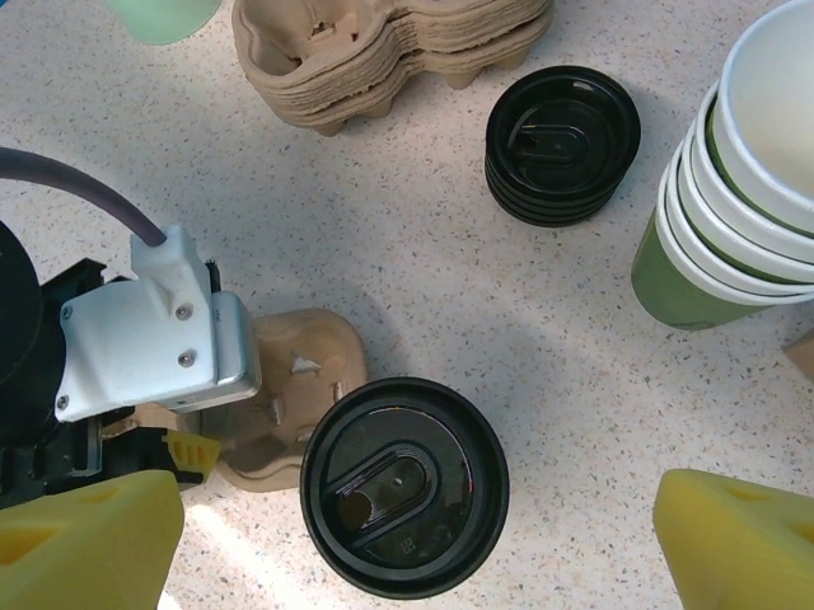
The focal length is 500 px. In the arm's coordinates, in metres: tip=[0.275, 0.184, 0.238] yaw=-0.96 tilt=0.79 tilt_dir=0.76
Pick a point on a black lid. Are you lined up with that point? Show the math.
Black lid: at (405, 487)
Going straight down, the gripper lands at: (457, 484)
Gap right in the picture ≈ -0.021 m
Gap up in the picture ≈ -0.001 m
Picture right, in the arm's axes = (cos(yaw), sin(yaw)) = (cos(-0.96), sin(-0.96)) = (0.574, -0.819)
Picture up, in the arm's axes = (-sin(yaw), cos(yaw)) = (0.819, 0.574)
Move = gap right * picture right + gap up * picture up = -0.021 * (0.574, -0.819) + (-0.001) * (0.819, 0.574) = (-0.013, 0.017) m
Target = tip + move = (0.275, 0.184) + (-0.013, 0.017) = (0.262, 0.201) m
Length of the move = sqrt((-0.013)^2 + 0.017^2) = 0.021 m
Lined up (within 0.02 m)? 0.021 >= 0.02, so no
